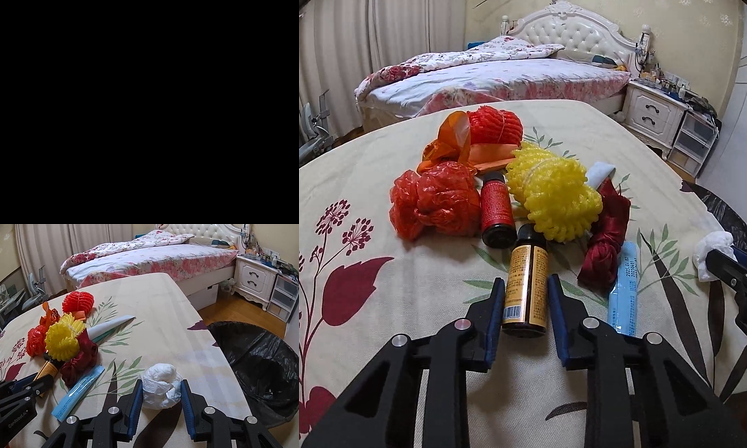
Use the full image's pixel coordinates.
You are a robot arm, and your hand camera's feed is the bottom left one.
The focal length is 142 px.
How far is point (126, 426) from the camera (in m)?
0.068
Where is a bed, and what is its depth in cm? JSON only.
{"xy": [152, 258], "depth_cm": 73.8}
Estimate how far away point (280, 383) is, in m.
0.244
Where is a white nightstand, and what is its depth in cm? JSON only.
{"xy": [254, 276], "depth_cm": 125.3}
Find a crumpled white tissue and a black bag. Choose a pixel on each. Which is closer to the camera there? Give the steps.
Crumpled white tissue: pixel (160, 388), depth ≈ 10.8 cm
Black bag: pixel (260, 366), depth ≈ 29.5 cm
Comparison: 10.8 < 29.5
Closer: crumpled white tissue
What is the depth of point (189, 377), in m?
0.153
